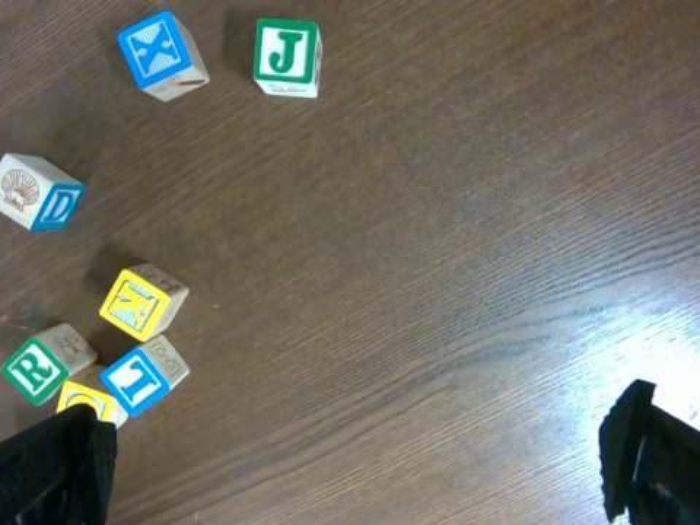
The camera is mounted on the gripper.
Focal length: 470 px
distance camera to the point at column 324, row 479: 29.3 cm.
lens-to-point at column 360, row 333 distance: 28.2 cm.
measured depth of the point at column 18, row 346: 28.8 cm.
